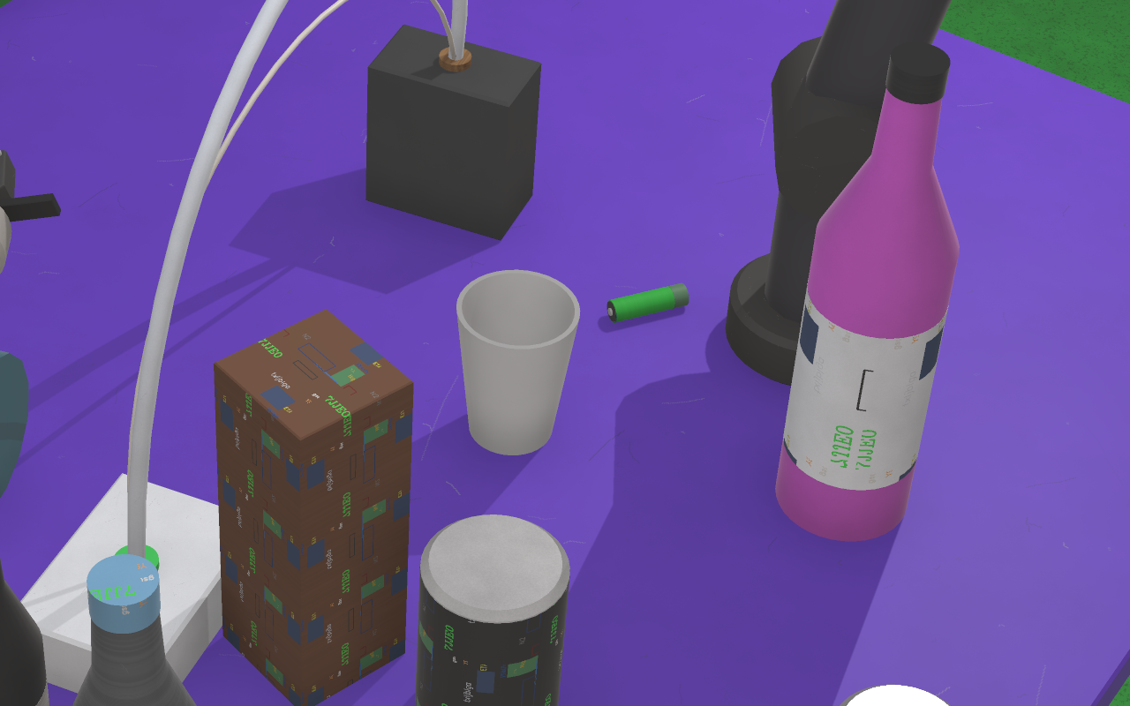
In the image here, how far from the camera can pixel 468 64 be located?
5.263 feet

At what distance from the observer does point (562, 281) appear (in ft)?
5.326

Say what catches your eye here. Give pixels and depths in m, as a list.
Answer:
- bottle (872, 321): 1.360 m
- can (491, 614): 1.255 m

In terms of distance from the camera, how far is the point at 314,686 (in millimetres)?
1336

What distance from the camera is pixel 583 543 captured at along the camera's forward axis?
1450 mm

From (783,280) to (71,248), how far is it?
0.444 metres

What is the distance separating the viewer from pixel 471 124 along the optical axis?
1.600 meters

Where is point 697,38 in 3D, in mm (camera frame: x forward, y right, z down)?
(1840, 94, -222)

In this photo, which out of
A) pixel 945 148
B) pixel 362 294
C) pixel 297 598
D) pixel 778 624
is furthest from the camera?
pixel 945 148

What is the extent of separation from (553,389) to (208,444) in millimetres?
201

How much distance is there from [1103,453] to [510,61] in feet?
1.421

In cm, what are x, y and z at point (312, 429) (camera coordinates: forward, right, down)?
(122.2, -11.8, 3.6)

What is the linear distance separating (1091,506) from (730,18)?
0.523 meters

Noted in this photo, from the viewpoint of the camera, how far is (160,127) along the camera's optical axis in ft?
5.642

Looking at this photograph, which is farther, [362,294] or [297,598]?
[362,294]

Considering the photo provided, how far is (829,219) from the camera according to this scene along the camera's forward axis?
4.467ft

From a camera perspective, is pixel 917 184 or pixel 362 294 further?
pixel 362 294

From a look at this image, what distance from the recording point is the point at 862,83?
4.717 ft
